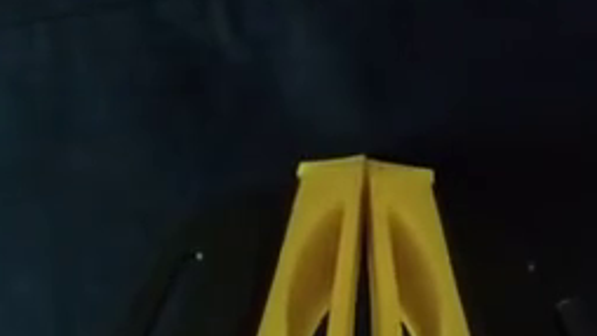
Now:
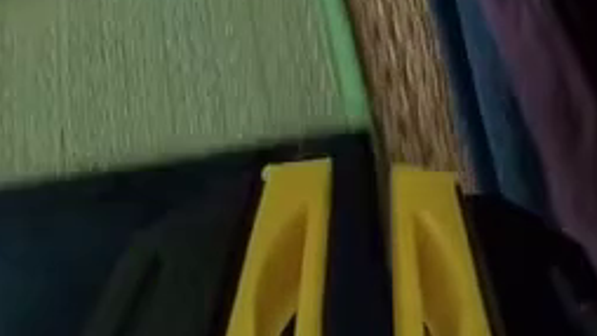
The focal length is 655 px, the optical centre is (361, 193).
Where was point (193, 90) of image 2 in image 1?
out of view
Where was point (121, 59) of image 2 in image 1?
out of view
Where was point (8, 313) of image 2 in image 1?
out of view
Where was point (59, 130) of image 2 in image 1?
out of view
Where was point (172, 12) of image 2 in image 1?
out of view
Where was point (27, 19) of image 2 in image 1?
out of view
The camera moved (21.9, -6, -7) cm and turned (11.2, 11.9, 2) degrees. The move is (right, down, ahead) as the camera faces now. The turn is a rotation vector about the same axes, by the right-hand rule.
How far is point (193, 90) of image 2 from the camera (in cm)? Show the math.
Same point in image 1: out of view, so can't triangulate
Depth by eye ≈ 32.1 cm
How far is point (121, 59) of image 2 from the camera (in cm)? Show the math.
Same point in image 1: out of view, so can't triangulate
Depth by eye ≈ 32.7 cm
